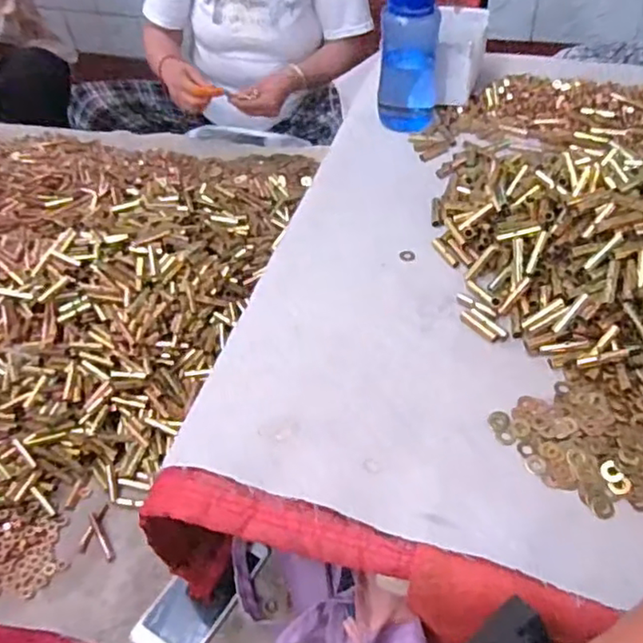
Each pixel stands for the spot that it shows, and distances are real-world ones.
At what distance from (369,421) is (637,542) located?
222 mm

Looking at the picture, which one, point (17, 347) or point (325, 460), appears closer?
point (325, 460)

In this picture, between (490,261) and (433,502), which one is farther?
(490,261)

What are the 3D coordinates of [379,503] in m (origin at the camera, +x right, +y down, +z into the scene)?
(0.045, 0.139, 0.457)

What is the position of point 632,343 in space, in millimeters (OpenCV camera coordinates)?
(284, 20, 536)

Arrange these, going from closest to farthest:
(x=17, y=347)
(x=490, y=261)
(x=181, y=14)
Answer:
(x=490, y=261)
(x=17, y=347)
(x=181, y=14)

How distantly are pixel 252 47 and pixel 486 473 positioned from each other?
114.1 cm

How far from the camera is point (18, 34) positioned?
1.608 m

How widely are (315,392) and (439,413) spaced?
11.0 cm

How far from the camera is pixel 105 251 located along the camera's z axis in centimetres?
82.1

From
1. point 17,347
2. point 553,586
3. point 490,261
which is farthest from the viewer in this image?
point 17,347

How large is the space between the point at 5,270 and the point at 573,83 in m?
0.826

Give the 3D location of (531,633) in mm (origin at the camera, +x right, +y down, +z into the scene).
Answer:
(123, 183, 345)

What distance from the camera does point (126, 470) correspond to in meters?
0.719

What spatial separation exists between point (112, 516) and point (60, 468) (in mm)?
92

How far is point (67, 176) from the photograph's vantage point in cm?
108.0

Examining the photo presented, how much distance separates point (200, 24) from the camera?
133.0 cm

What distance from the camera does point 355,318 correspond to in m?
0.603

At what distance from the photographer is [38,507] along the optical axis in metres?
0.707

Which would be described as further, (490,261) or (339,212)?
(339,212)

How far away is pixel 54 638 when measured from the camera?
1.977 ft

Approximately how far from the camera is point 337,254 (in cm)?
66.2

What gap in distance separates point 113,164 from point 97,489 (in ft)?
2.052
